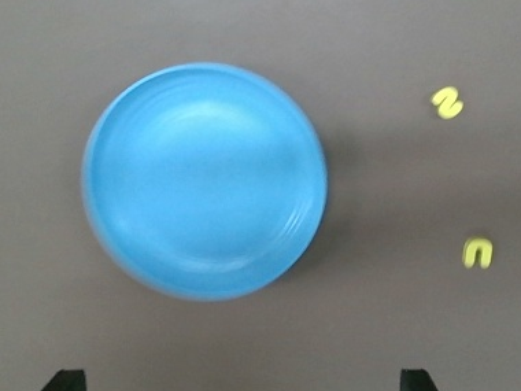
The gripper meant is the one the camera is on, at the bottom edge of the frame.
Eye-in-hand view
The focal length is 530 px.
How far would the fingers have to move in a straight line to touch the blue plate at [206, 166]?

approx 29.9 centimeters

